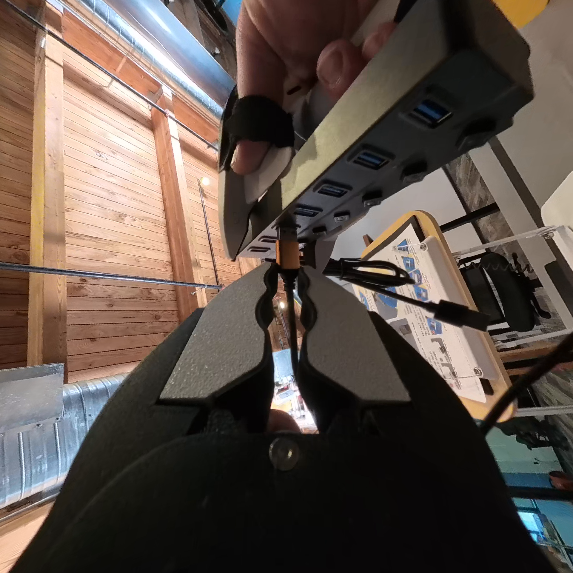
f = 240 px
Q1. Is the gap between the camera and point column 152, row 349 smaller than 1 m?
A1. no

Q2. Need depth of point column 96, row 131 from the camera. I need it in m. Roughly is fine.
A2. 2.9

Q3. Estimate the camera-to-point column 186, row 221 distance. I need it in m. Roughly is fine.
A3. 3.0

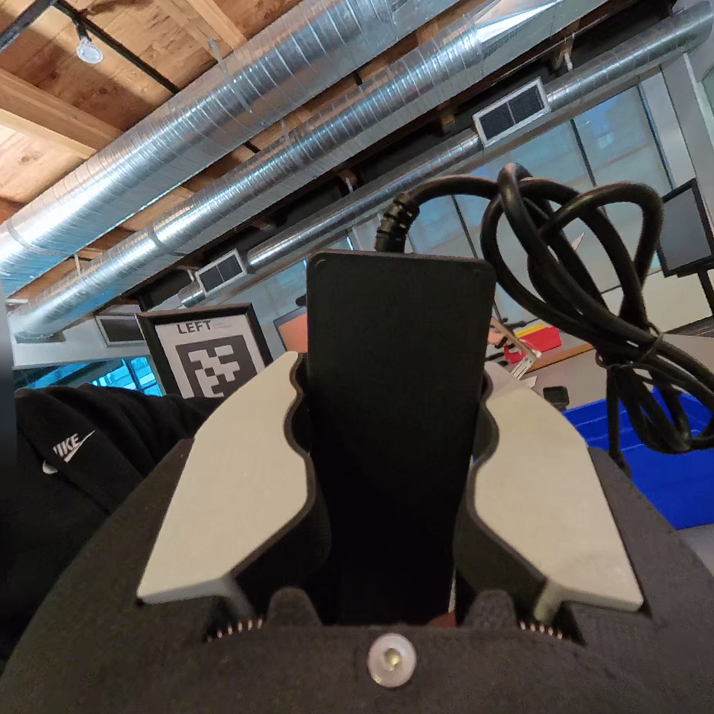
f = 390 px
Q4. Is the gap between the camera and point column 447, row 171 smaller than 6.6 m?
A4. yes

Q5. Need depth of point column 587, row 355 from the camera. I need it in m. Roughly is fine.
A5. 1.6

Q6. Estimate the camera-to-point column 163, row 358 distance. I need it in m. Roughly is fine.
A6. 0.8

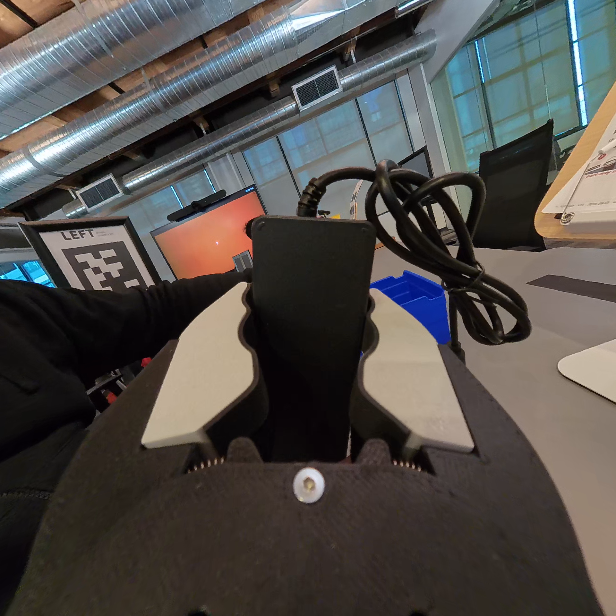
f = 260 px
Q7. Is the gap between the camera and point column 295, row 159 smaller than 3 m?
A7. no

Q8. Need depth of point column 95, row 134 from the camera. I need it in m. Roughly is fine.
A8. 2.8

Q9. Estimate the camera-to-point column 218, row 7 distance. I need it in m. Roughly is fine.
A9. 2.1

